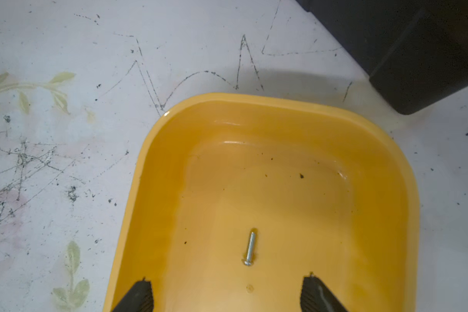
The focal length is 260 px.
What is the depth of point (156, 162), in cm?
17.8
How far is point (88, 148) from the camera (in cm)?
24.8
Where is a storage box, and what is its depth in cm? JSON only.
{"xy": [278, 176], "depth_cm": 21.3}
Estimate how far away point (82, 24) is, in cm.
27.6
